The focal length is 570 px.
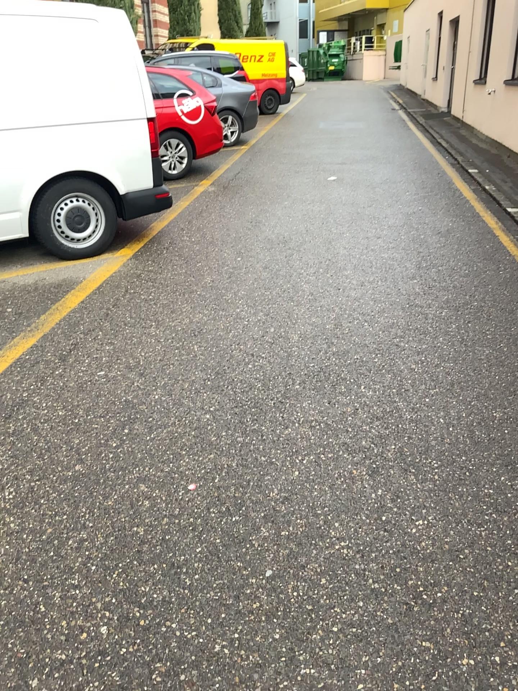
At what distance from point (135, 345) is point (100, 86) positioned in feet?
7.63

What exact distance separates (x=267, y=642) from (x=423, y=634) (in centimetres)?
46

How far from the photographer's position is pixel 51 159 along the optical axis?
4.36 meters

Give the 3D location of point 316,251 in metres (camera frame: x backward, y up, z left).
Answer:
(-4.88, 0.74, -0.49)

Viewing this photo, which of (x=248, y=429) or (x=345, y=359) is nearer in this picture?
(x=248, y=429)

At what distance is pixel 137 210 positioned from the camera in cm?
499

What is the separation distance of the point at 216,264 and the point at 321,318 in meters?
1.26

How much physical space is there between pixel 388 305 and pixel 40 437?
241 centimetres

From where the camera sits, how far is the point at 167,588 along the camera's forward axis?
1817 mm

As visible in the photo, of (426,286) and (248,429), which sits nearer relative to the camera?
(248,429)

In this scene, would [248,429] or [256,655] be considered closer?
[256,655]

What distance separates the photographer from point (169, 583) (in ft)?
6.03

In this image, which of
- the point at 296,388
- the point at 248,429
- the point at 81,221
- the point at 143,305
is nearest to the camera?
the point at 248,429

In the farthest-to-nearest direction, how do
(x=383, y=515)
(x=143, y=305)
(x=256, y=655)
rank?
(x=143, y=305)
(x=383, y=515)
(x=256, y=655)

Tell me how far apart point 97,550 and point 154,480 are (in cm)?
40

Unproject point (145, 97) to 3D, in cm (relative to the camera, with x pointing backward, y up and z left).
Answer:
(-476, 200, 93)

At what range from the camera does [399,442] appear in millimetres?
2518

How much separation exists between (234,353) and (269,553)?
151 centimetres

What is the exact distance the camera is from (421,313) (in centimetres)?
380

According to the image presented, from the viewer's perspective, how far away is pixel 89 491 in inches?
88.0

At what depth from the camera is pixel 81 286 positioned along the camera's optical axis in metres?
4.29

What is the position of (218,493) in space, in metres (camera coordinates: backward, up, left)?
(-2.23, -0.61, 0.15)

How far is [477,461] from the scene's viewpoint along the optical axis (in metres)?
2.39
